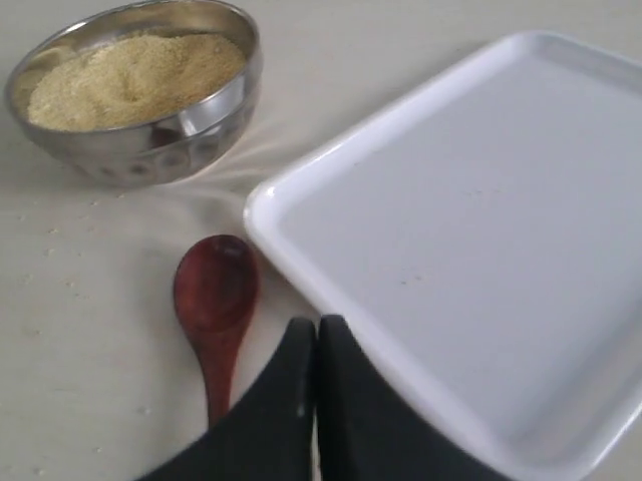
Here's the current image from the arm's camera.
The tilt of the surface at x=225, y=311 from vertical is 86°.
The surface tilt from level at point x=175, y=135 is 83°.
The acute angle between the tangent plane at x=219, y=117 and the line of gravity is 7°.
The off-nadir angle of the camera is 41°.
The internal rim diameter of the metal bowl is 13.3 cm.
